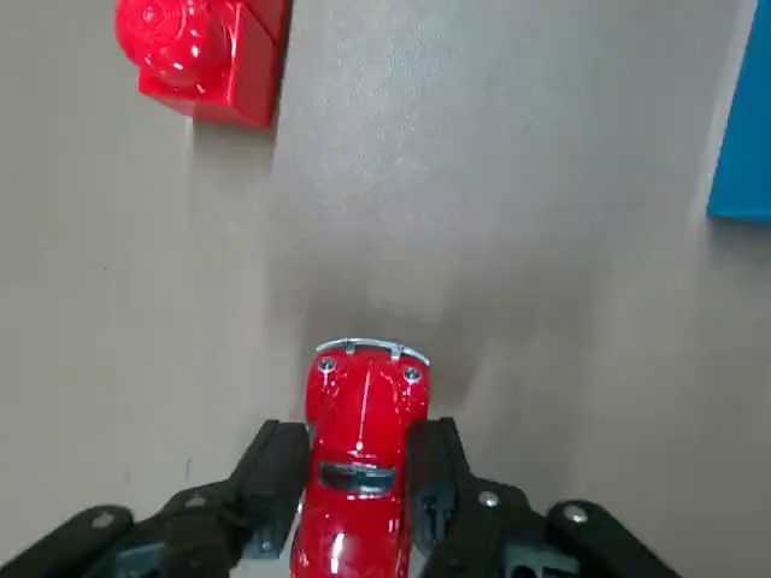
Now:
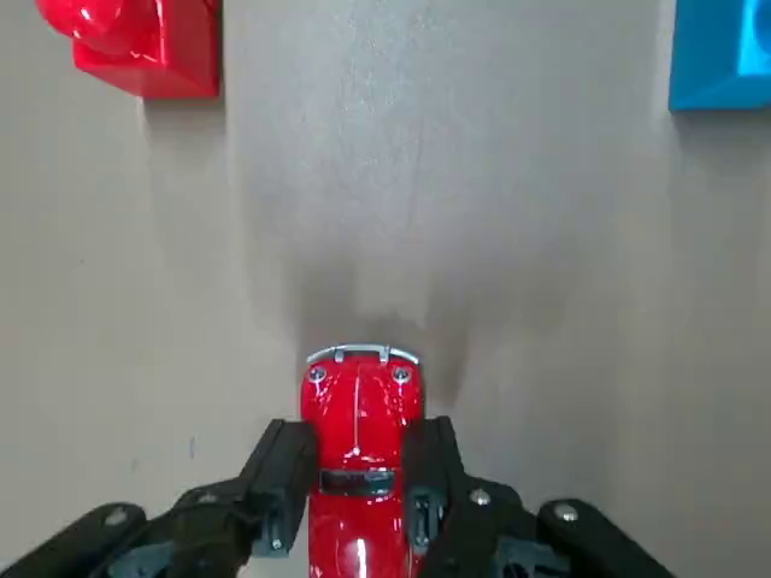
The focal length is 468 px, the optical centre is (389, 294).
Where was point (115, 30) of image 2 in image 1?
[188, 68]
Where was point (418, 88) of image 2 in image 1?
[465, 152]
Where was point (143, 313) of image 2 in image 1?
[162, 325]
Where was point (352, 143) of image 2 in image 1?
[392, 194]
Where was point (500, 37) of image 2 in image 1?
[551, 117]
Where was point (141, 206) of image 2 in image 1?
[175, 221]
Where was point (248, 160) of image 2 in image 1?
[288, 194]
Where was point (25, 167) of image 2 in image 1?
[66, 165]
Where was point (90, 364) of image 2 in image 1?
[101, 366]
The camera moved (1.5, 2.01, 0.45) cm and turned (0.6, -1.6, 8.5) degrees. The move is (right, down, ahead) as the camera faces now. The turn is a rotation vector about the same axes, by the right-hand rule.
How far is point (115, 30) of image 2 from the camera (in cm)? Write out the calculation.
In image 1: (188, 68)
Lens distortion: small
With the camera's turn undone = (188, 68) rotated by (-0.6, 1.6, -8.5) degrees = (174, 107)
Parallax in y = 107 - 30 = 77 px
Pixels from centre = 107 - 294 = -187 px
Depth = (focal length * move down - pixels from centre * move ahead) / parallax = (468 * 2.01 - (-187) * 0.45) / 77 = (940.68 - (-84.15)) / 77 = 1024.83 / 77 = 13.3 cm
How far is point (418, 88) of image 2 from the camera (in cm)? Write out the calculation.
In image 1: (465, 152)
Lens distortion: small
With the camera's turn undone = (465, 152) rotated by (-0.6, 1.6, -8.5) degrees = (457, 146)
Parallax in y = 146 - 88 = 58 px
Pixels from centre = 146 - 294 = -148 px
Depth = (focal length * move down - pixels from centre * move ahead) / parallax = (468 * 2.01 - (-148) * 0.45) / 58 = (940.68 - (-66.6)) / 58 = 1007.28 / 58 = 17.4 cm
